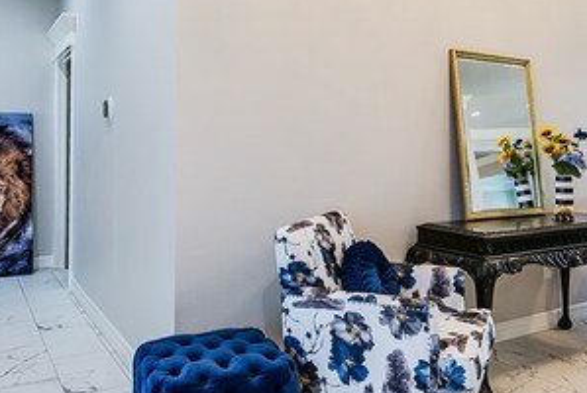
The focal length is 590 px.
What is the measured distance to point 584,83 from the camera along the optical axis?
4.15 metres

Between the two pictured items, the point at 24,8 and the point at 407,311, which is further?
the point at 24,8

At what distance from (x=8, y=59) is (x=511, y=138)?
15.8ft

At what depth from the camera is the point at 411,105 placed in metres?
3.42

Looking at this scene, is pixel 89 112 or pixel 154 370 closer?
pixel 154 370

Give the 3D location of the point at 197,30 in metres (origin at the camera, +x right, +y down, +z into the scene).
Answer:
(-0.45, -0.79, 2.80)

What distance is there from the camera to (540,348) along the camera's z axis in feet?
12.1

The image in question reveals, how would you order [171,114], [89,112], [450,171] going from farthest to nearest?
[89,112] → [450,171] → [171,114]

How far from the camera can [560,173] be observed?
12.2 feet

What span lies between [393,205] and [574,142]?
5.01 ft

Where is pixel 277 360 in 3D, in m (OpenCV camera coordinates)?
(-0.05, 0.61, 2.30)

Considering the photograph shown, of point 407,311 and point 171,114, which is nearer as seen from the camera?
point 407,311

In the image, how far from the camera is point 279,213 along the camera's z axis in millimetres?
3053

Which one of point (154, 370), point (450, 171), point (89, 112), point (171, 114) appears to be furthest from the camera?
point (89, 112)

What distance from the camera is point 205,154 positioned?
2.86 meters

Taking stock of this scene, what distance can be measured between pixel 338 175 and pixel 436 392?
1.30 m

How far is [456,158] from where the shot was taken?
3.63 m

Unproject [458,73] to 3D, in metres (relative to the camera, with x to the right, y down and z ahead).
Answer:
(1.02, -0.76, 3.55)

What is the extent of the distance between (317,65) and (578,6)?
2.30m

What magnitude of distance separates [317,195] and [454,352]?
1.16 m

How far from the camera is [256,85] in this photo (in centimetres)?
296

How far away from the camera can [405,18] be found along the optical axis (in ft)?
11.0

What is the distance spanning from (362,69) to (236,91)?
76 centimetres
